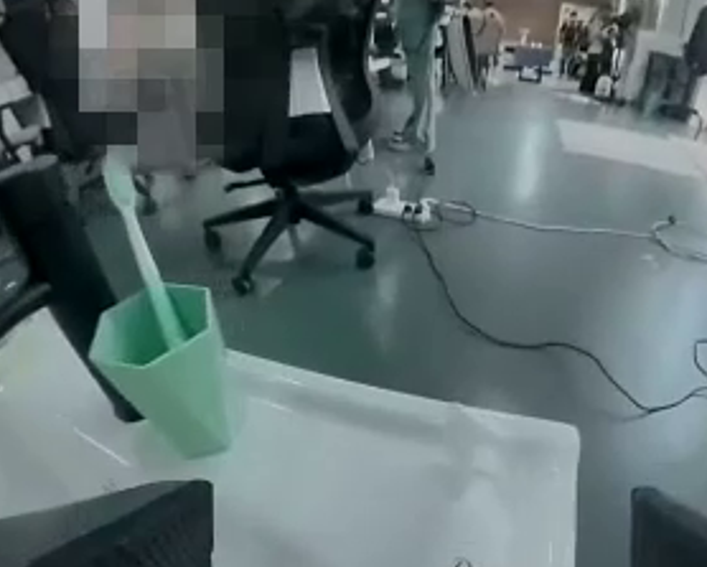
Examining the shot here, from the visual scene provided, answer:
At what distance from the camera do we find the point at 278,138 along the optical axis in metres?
0.961

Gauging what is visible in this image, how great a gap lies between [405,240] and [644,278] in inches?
35.50

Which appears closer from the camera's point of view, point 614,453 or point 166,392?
point 166,392

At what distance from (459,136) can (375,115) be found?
5.574 feet

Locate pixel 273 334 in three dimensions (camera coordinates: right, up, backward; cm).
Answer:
(-22.0, -13.8, -105.3)

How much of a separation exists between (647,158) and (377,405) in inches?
122.19

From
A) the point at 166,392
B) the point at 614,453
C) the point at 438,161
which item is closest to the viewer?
the point at 166,392

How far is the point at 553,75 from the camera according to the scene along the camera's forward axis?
17.985 ft

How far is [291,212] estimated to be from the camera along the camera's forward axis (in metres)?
1.343

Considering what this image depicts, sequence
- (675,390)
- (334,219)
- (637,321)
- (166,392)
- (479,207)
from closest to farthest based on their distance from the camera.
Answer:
(166,392)
(675,390)
(637,321)
(334,219)
(479,207)

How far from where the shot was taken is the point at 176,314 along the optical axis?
0.777 feet

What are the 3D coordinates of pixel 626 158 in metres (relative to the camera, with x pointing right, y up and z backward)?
(1.904, 0.927, -2.267)

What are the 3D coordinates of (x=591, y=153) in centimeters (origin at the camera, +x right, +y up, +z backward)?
(162.4, 93.8, -231.2)

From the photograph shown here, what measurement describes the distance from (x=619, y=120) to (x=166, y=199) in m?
4.116

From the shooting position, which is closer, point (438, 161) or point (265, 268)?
point (265, 268)

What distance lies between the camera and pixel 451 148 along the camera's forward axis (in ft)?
7.565

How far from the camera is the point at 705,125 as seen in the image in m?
3.349

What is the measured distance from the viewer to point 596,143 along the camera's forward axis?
2.535 m

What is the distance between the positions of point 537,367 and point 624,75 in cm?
603.3

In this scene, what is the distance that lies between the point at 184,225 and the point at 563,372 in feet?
5.103

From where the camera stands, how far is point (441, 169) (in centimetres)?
201.0

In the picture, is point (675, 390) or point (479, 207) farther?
point (479, 207)

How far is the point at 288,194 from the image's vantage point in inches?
53.34
